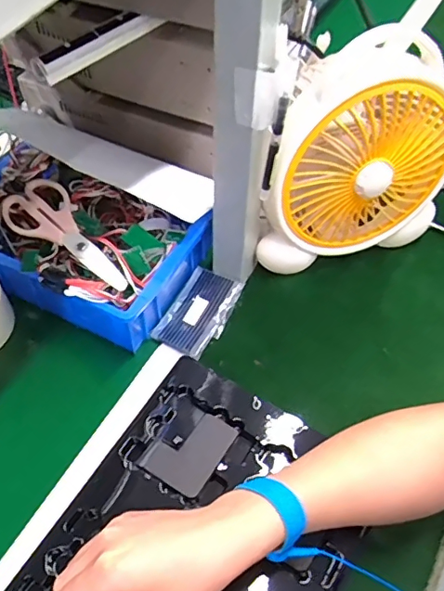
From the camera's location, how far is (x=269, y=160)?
513 millimetres

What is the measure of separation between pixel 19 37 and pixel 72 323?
1.220 ft

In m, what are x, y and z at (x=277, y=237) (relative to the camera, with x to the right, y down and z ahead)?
(0.062, -0.065, 0.624)

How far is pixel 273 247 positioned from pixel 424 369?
0.705 ft

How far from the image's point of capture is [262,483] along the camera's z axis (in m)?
0.366

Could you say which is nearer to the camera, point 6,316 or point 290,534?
point 290,534

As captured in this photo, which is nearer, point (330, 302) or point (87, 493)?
point (87, 493)

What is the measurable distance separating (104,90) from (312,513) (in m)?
0.565

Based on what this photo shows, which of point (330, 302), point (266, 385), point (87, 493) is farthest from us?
point (330, 302)

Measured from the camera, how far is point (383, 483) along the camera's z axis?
39.3 cm

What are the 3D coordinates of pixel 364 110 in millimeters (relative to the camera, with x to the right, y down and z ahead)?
(130, -169, 521)

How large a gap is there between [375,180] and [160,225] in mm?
231

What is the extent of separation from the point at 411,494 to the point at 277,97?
0.333 metres

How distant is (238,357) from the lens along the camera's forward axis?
0.581m

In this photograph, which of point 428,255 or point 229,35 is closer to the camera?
point 229,35

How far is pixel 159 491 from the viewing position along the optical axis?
1.385 ft

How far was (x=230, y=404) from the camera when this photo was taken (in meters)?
0.475

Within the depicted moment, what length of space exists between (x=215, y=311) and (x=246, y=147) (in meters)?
0.190

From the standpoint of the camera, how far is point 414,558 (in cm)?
46.1

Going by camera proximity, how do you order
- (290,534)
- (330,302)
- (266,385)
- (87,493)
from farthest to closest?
(330,302) → (266,385) → (87,493) → (290,534)

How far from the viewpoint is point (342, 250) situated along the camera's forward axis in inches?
25.25

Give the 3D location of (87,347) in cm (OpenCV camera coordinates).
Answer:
(-16.2, 6.3, 60.6)

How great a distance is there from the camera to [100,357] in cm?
59.9
